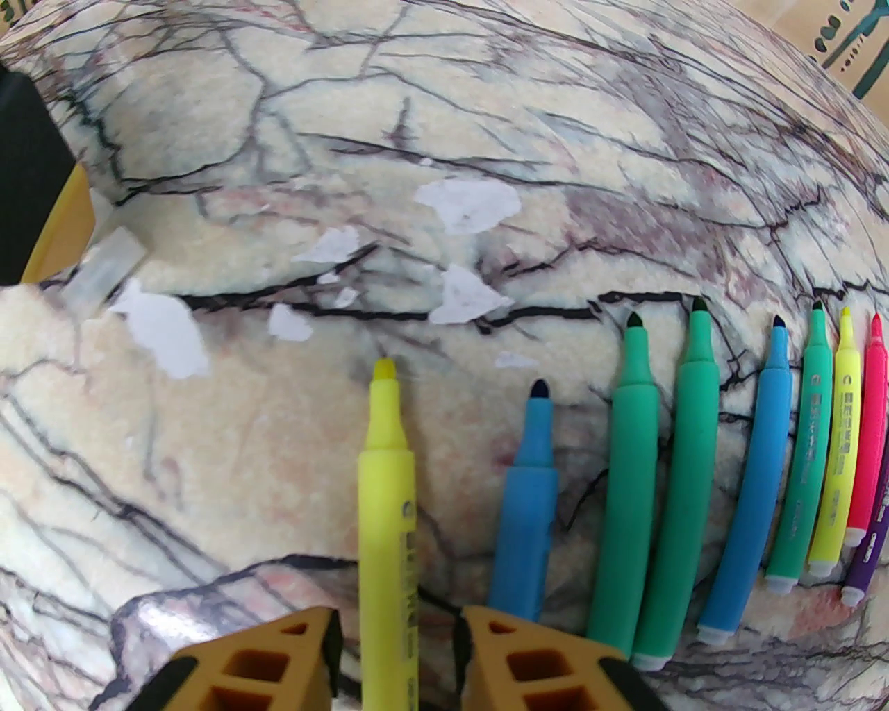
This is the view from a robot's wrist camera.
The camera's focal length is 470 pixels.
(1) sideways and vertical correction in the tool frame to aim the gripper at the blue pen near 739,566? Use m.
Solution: Go 0.106m right and 0.022m down.
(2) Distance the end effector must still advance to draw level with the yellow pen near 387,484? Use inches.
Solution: 1.2in or so.
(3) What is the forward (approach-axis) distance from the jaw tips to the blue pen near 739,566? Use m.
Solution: I'd say 0.006m.
